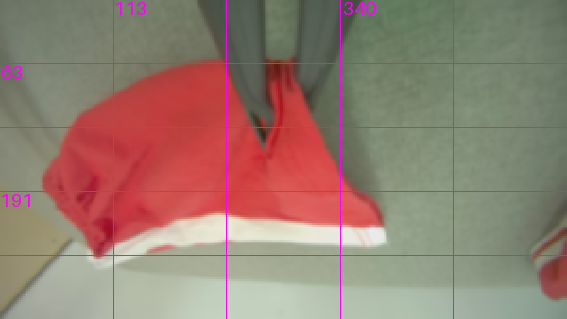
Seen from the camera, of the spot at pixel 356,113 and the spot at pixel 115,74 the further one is the spot at pixel 115,74.
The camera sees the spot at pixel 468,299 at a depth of 33 cm.
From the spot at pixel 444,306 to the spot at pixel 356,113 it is 41 cm.
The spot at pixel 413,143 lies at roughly 12 cm from the camera.
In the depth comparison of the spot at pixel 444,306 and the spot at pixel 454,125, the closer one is the spot at pixel 454,125.
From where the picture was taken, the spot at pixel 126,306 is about 63 cm away.
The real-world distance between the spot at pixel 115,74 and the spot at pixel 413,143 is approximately 21 cm.
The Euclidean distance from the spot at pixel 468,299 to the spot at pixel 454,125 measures 39 cm.
